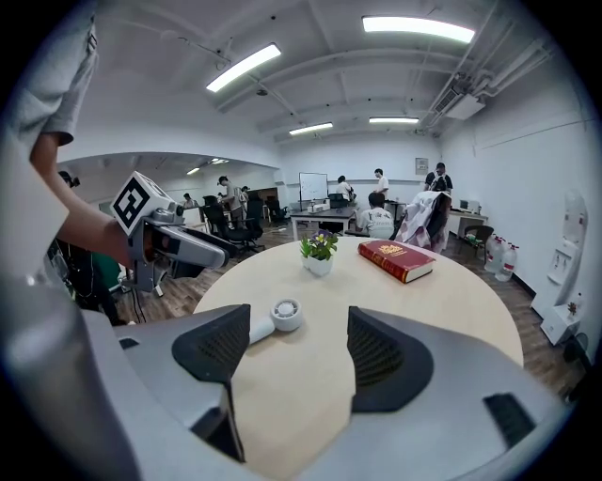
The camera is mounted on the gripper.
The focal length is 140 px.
Where along the depth axis is the point at (255, 184), counting from the camera? Measure in centimeters. A rough figure will do. Write numbers in words.
Answer:
Five hundred forty-four centimetres.
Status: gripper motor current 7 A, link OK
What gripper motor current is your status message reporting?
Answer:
It reports 7 A.
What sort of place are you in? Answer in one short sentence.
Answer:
I'm in a white-walled office or lab room with several people working in it.
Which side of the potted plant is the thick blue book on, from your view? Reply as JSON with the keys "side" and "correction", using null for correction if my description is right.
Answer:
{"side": "right", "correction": "the thick book is red, not blue"}
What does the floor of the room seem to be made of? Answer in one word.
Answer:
Wood
Tell which is farther away: the point at (414, 243) or the spot seen at (283, 316).
Answer:
The point at (414, 243).
